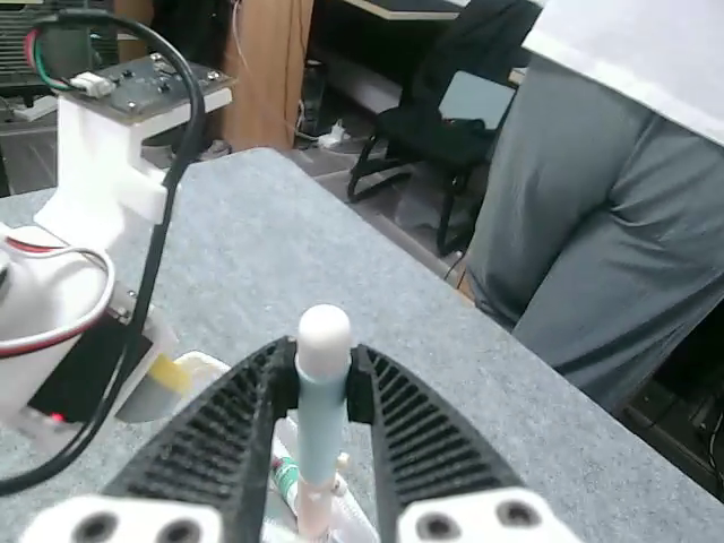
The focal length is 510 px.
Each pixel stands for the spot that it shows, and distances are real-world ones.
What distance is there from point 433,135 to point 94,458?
1514mm

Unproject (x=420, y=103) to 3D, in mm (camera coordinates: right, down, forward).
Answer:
(234, -597, 1869)

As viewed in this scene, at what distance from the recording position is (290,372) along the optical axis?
0.404ft

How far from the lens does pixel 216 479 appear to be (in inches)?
3.26

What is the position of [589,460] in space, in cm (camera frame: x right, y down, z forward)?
(20.7, 17.1, 45.7)

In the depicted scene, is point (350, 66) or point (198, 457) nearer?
point (198, 457)

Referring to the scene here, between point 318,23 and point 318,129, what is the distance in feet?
1.674

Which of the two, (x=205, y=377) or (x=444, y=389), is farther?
(x=444, y=389)

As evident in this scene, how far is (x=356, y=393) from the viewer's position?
0.418 ft

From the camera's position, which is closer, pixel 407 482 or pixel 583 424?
pixel 407 482

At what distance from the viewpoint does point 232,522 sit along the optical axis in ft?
0.249

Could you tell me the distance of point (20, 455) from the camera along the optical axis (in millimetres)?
360

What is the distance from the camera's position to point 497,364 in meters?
0.522

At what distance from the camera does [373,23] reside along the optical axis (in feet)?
7.549

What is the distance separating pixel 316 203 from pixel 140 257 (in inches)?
9.30

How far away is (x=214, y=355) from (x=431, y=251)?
1.415m

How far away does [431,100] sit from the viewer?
188.1 cm

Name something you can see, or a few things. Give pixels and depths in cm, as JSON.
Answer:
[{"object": "light blue pen", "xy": [324, 341], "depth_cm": 12.1}]
